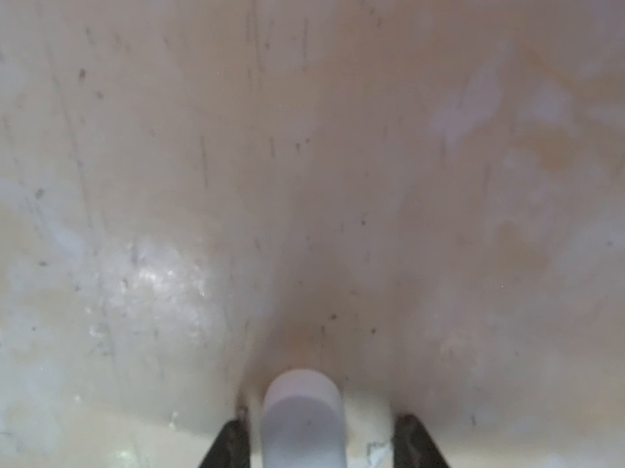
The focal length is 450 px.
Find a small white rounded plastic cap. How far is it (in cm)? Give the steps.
Location: (305, 437)
Edges: (259, 428), (346, 427)
Apparent size = sqrt((346 - 259)^2 + (428 - 427)^2) = 87 px
True size: about 1.7 cm
Depth = focal length * true size / apparent size = 450 * 1.7 / 87 = 8.8 cm
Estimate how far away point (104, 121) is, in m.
0.077
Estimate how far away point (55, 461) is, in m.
0.101
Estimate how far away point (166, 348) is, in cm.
9.1
